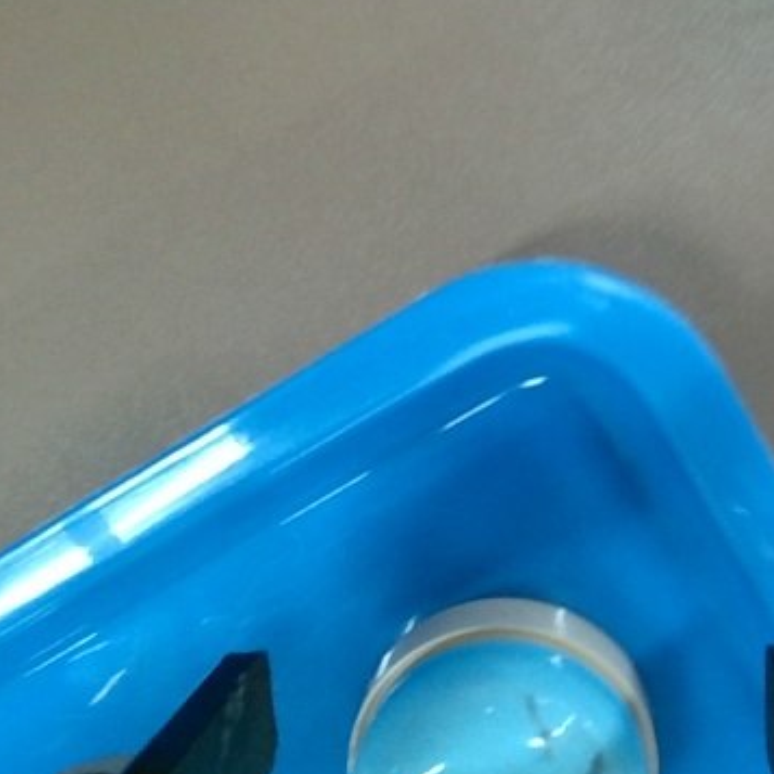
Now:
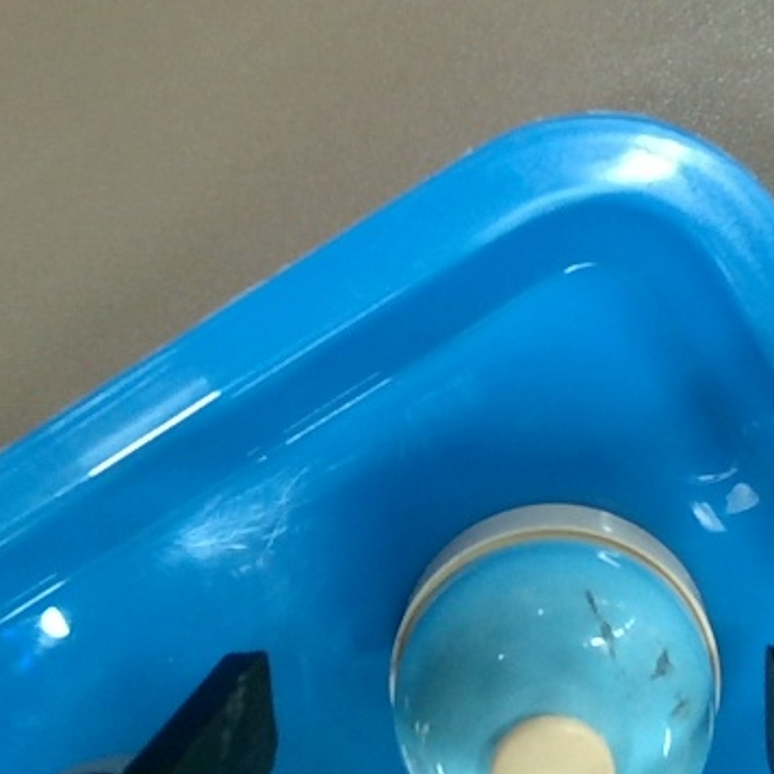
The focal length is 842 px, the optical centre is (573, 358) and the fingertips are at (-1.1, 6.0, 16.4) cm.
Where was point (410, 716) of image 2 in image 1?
out of view
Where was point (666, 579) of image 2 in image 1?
[604, 674]
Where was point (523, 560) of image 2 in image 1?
[474, 658]
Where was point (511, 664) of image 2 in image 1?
[458, 761]
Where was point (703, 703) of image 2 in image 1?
out of view
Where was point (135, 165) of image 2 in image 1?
[119, 276]
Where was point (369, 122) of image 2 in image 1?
[337, 242]
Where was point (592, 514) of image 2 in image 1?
[538, 609]
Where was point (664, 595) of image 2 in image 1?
[600, 691]
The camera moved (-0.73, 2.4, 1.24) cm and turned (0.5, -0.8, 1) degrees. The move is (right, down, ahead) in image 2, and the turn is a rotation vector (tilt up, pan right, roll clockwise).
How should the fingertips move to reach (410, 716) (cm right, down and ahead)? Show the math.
Match in image 1: out of view, so can't triangulate
Estimated depth ≈ 14.5 cm
Right of the camera = (x − centre x) × depth / focal length = (410 − 573) × 14.5 / 842 = -2.8 cm
Down from the camera = (y − centre y) × depth / focal length = (716 − 358) × 14.5 / 842 = 6.2 cm
From the fingertips = (right, down, depth) − fingertips = (-2.8, 6.2, 14.5) − (-1.1, 6.0, 16.4) = (-1.7, 0.2, -1.9) cm
Would the fingertips close on that exact spot? yes
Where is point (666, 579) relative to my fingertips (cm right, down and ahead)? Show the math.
Match in image 1: (604, 674)
Lens distortion: small
Without the rotation = (604, 674) rotated by (-0.5, 0.8, -1) degrees = (621, 682)
Disparity in y = 682 − 579 = 103 px
Pixels from centre = 682 − 358 = 324 px
Depth = (focal length × move down − pixels from centre × move ahead) / disparity = (842 × 2.4 − 324 × 1.24) / 103 = (2020.8 − 401.76) / 103 = 1619.04 / 103 = 15.7 cm
Right of the camera = (x − centre x) × depth / focal length = (666 − 573) × 15.7 / 842 = 1.7 cm
Down from the camera = (y − centre y) × depth / focal length = (579 − 358) × 15.7 / 842 = 4.1 cm
From the fingertips = (right, down, depth) − fingertips = (1.7, 4.1, 15.7) − (-1.1, 6.0, 16.4) = (2.8, -1.9, -0.7) cm
Would the fingertips close on that exact spot? no
